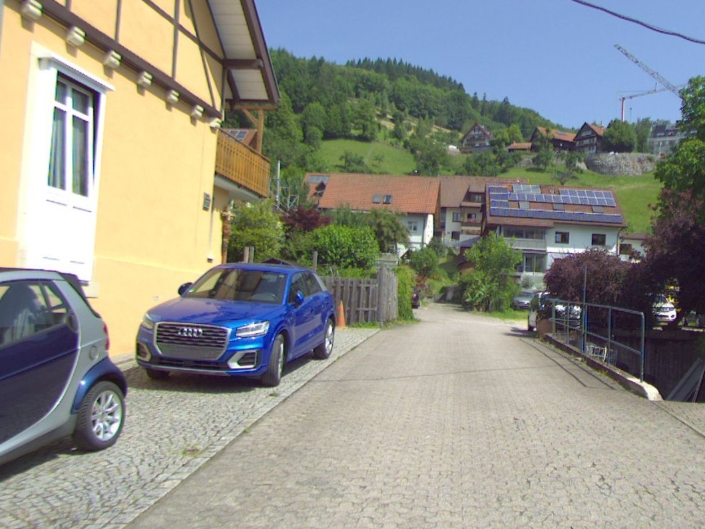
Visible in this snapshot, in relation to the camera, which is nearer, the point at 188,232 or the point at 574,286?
the point at 188,232

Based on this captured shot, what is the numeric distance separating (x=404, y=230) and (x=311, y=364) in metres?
57.1

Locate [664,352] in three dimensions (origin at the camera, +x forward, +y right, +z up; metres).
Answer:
(18.83, 9.45, -2.56)

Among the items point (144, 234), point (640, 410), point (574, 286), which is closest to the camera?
point (144, 234)

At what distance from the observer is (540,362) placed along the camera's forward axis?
37.8ft

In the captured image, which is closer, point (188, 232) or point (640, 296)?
point (188, 232)

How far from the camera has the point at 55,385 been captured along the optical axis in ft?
18.0

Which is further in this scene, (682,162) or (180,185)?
(682,162)

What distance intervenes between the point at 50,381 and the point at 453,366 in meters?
6.79

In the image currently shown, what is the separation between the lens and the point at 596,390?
851 cm

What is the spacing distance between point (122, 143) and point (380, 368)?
515 cm

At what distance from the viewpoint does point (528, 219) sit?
68130 mm

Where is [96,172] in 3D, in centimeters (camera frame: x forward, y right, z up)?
(1001, -354, 123)

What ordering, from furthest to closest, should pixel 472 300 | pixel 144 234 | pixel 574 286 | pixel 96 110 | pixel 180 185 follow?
pixel 472 300 → pixel 574 286 → pixel 180 185 → pixel 144 234 → pixel 96 110

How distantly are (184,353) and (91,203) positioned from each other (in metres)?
2.91

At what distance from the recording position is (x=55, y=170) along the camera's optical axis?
31.1 feet

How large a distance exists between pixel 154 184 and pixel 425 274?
5001 cm

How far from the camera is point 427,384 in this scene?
9168 millimetres

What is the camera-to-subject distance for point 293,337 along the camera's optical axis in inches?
369

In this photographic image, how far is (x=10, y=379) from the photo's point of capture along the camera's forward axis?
16.7 feet

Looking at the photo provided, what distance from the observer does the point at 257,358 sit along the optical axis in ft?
27.5

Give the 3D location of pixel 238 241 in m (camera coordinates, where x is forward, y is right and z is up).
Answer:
(28.30, -4.55, 0.90)

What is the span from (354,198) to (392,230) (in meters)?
11.8
